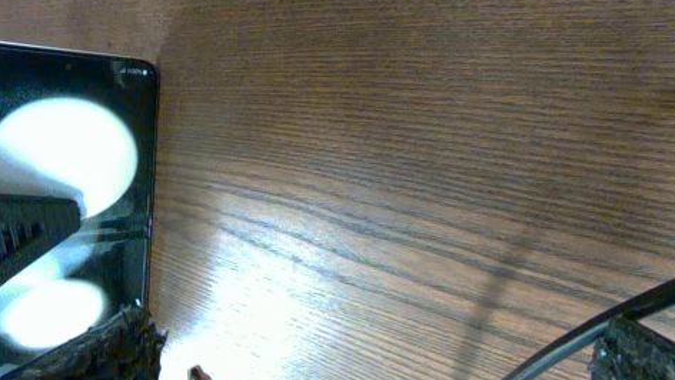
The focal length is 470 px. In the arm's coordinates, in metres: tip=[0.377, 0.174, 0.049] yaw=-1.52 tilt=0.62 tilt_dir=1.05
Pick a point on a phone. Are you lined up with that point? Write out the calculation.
Phone: pixel (55, 107)
Where the gripper would land if it went straight down: (479, 261)
Error right in the image ≈ -0.175 m
Error up in the image ≈ 0.048 m
Image right, in the arm's axes = (cos(yaw), sin(yaw)) = (cos(-1.52), sin(-1.52)) = (0.051, -0.999)
Image up, in the arm's axes = (-sin(yaw), cos(yaw)) = (0.999, 0.051)
Move = error right × image right + error up × image up = -0.175 × (0.051, -0.999) + 0.048 × (0.999, 0.051) = (0.039, 0.177) m
New position = tip + move = (0.377, 0.174) + (0.039, 0.177) = (0.416, 0.351) m
Distance to move = √(0.039² + 0.177²) = 0.181 m
Lined up (within 0.02 m)? 0.181 ≥ 0.02, so no
